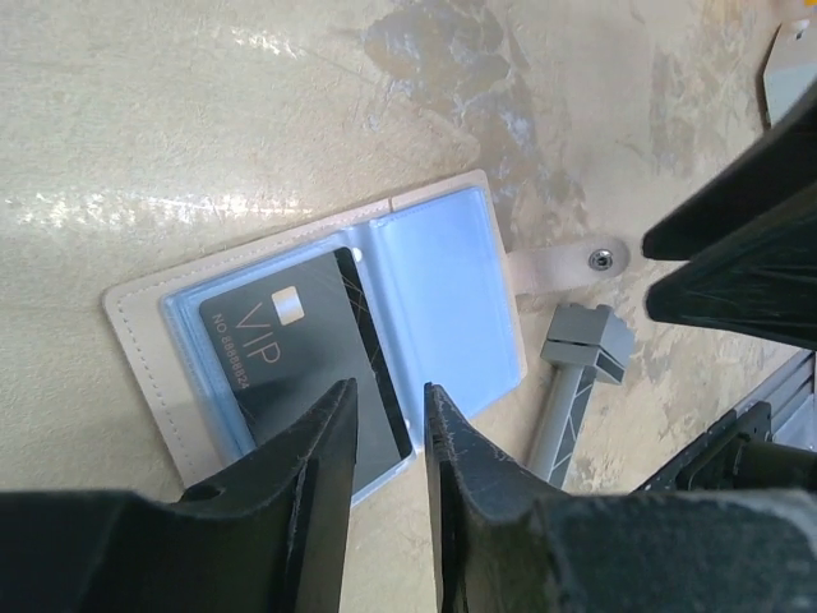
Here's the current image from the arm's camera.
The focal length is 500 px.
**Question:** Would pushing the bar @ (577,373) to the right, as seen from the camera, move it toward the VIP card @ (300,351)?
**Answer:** No.

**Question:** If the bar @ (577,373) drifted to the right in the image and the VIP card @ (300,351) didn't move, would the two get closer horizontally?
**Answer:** No.

